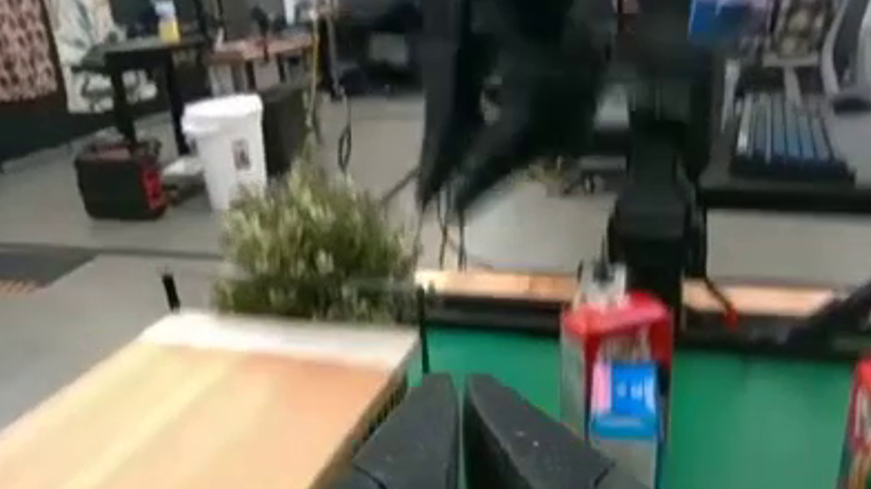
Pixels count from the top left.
Ignoring sideways offset, the red box @ x=612, y=330 is ahead of the fingertips along the tool axis by 15.0 in.
The arm's lateral step to align the jaws with the red box @ x=612, y=330 is 5.8 in to the right.
